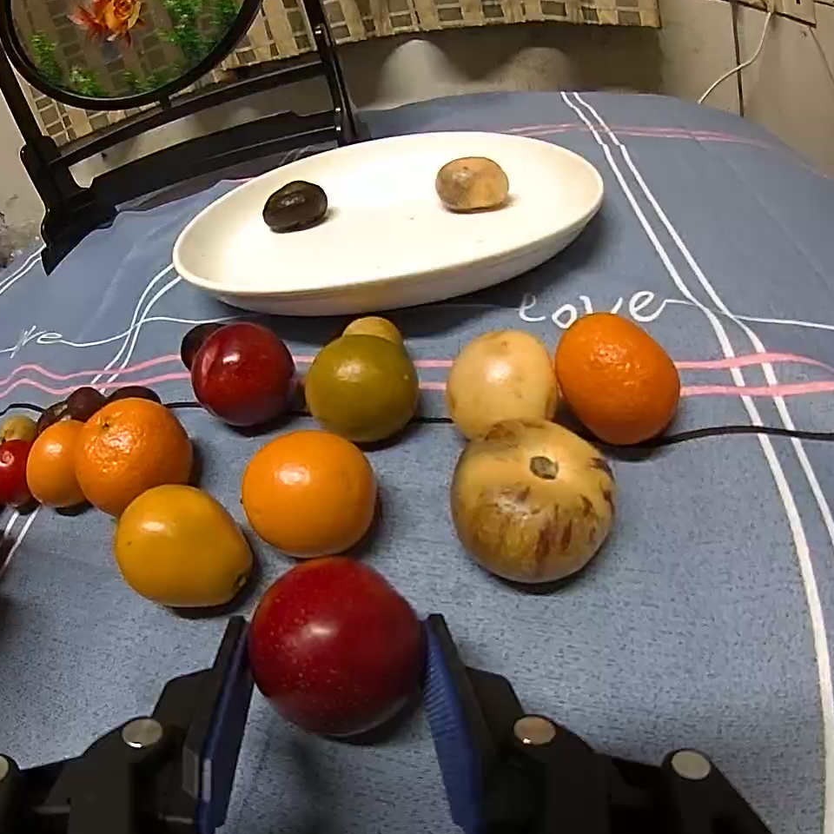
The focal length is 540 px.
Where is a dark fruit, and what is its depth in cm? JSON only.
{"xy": [292, 208], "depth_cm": 31.1}
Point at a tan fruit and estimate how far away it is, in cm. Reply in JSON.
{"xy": [532, 491], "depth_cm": 12.4}
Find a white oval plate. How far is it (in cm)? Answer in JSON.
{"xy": [388, 248], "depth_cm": 27.7}
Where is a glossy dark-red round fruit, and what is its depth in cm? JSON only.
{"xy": [335, 644], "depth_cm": 9.9}
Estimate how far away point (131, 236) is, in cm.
42.4
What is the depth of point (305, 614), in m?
0.102
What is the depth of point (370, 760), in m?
0.118
